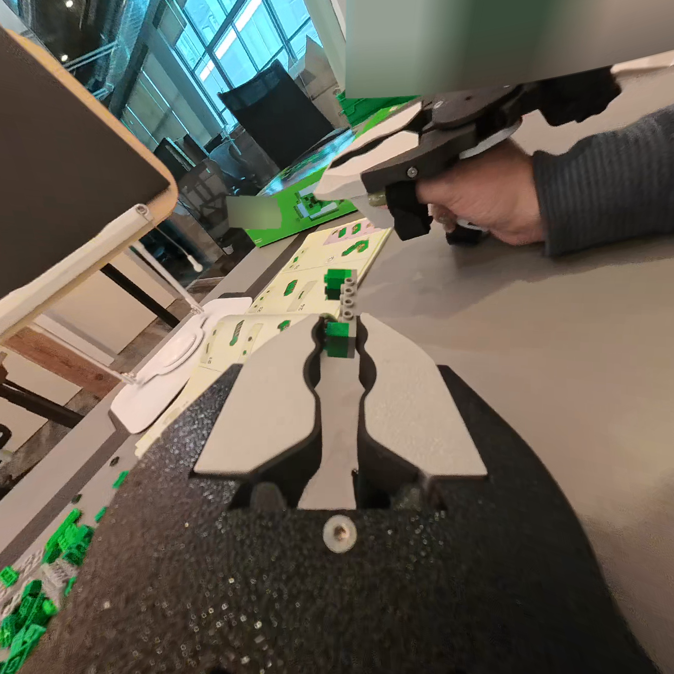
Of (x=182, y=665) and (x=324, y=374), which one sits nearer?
(x=182, y=665)

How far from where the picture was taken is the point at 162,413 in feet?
1.086

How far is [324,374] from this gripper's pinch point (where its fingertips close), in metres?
0.102

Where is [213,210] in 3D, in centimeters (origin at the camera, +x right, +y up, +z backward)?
(-135.3, 138.4, -309.2)

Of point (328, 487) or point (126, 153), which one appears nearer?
point (328, 487)

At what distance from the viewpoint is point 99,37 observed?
3.853 metres

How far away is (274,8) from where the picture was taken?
3.677 m

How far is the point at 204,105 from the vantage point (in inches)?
188.10

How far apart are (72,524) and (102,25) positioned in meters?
6.280

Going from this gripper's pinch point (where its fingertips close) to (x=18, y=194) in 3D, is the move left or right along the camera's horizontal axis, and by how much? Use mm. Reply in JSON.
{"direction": "left", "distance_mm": 329}

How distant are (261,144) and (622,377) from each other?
1.370 metres

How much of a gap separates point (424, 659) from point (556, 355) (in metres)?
0.163

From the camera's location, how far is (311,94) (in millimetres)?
3534

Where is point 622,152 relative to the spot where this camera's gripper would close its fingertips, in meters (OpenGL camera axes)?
(0.149, 0.087, -0.003)

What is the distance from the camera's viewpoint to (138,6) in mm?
3728

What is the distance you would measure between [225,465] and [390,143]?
218mm

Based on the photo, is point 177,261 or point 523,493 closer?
point 523,493

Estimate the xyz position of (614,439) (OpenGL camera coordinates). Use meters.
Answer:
(0.118, -0.043, -0.120)

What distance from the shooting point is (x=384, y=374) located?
0.091 m

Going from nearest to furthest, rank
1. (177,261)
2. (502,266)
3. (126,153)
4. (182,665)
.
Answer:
1. (182,665)
2. (502,266)
3. (126,153)
4. (177,261)

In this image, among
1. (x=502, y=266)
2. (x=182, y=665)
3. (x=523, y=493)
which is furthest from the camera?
(x=502, y=266)

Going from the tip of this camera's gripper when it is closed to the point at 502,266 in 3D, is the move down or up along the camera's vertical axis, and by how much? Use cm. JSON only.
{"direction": "up", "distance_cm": 4.6}

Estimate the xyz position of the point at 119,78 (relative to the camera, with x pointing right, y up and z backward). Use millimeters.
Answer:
(-3360, 3994, -4369)

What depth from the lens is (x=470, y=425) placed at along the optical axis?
0.074 metres

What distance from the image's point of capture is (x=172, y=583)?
0.143ft

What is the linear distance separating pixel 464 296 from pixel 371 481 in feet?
0.591

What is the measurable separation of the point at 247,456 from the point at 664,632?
13.6 centimetres
